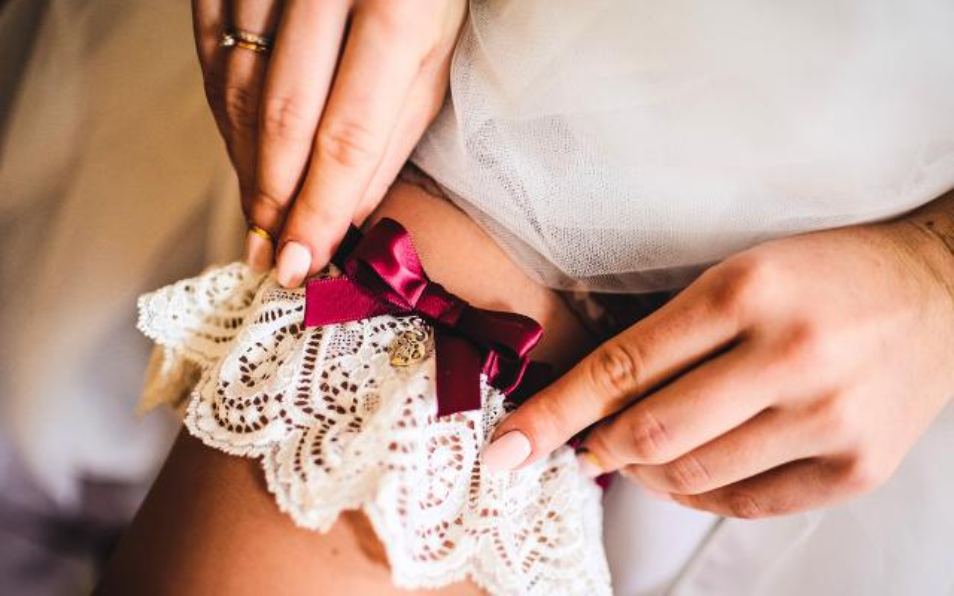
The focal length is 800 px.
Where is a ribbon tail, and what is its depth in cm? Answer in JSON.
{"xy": [456, 374], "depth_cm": 23.5}
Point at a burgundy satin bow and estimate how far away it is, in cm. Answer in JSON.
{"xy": [421, 297], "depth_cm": 24.6}
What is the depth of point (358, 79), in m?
0.25
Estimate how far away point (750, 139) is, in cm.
23.4
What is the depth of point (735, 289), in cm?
22.9
